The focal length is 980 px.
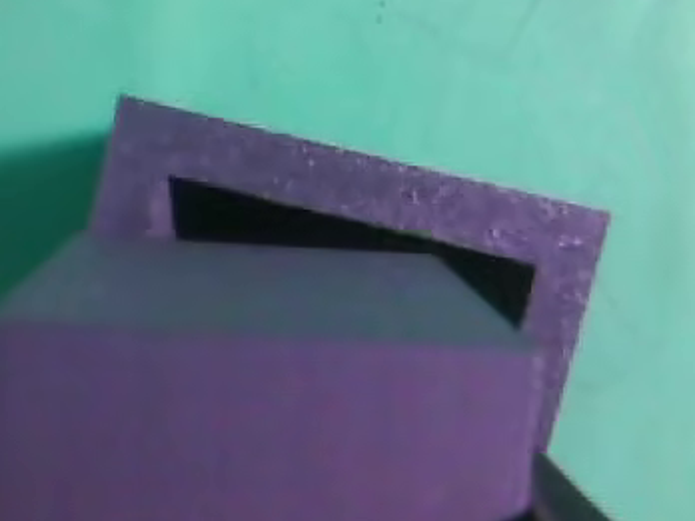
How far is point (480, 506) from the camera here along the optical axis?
0.10m

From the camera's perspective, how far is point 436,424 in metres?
0.10

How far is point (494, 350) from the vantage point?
10.4cm

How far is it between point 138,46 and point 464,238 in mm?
112

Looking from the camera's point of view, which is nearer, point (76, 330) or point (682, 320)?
point (76, 330)

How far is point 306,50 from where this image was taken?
239 mm

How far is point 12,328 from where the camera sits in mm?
93

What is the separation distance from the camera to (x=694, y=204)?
0.807ft

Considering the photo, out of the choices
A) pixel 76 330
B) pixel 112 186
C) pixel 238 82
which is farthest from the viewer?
pixel 238 82

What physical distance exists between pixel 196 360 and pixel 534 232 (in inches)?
3.27

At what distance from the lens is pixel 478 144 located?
242 mm

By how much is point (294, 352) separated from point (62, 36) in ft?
0.54

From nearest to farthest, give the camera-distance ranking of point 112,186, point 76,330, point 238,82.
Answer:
point 76,330
point 112,186
point 238,82

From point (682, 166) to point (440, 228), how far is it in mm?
104

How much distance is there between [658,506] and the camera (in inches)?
9.92

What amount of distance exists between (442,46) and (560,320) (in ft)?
0.32

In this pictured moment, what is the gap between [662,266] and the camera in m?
0.25

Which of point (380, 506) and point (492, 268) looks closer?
point (380, 506)

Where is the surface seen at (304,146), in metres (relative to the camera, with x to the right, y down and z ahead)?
(-0.007, -0.019, 0.162)

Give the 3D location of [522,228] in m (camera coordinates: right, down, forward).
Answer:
(0.029, -0.005, 0.166)

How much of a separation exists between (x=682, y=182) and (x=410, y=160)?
65mm

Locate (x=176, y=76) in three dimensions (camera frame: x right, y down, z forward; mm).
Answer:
(-42, -45, 238)

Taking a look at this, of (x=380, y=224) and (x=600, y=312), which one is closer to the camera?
(x=380, y=224)
